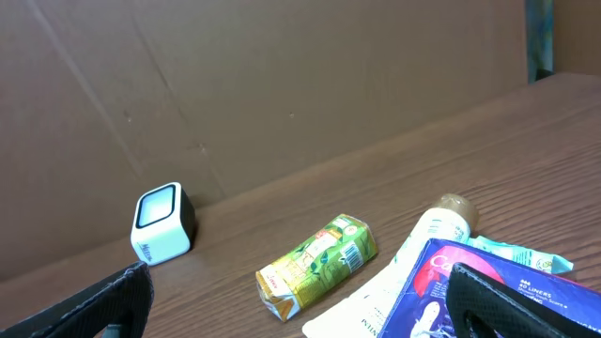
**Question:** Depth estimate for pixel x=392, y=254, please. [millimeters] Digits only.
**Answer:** 344

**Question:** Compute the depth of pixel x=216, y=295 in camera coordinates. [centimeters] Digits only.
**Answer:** 39.2

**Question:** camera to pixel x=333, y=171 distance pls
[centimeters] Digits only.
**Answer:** 58.5

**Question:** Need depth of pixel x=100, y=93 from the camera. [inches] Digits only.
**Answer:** 22.3

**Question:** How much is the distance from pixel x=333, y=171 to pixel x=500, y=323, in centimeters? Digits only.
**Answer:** 51.7

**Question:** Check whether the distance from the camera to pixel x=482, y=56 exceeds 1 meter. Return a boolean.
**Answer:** False

